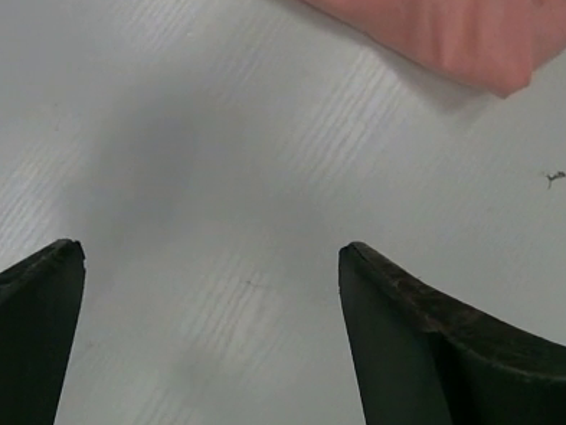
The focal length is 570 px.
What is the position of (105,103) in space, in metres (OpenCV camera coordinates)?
(-0.081, -0.050, 0.251)

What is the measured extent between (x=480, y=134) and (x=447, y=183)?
33 mm

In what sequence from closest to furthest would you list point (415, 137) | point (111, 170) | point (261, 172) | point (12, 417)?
point (12, 417)
point (111, 170)
point (261, 172)
point (415, 137)

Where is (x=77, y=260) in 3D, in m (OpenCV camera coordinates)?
(-0.054, 0.012, 0.143)

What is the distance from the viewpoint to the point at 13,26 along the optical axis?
23.7cm

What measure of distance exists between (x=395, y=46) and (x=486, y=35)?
4.2 cm

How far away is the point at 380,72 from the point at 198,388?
18.1cm

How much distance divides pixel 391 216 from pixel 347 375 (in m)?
0.084

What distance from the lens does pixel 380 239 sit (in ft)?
0.971

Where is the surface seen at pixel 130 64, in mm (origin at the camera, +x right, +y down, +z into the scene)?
(-71, -69, 253)

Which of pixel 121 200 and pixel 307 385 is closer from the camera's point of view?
pixel 121 200

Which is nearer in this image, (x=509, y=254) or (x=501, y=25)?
(x=501, y=25)

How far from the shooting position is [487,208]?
0.313 meters

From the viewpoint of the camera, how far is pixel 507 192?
1.037 ft

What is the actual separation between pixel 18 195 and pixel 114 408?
10.9cm

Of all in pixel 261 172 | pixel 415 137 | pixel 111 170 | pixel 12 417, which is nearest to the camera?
pixel 12 417

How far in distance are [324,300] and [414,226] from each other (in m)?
0.061

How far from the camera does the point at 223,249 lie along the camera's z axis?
0.272m

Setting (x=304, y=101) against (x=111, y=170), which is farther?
(x=304, y=101)

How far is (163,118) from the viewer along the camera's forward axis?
0.259 meters

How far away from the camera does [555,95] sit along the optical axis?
0.321 metres

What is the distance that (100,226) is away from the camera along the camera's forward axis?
255 mm

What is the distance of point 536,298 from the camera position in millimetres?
327
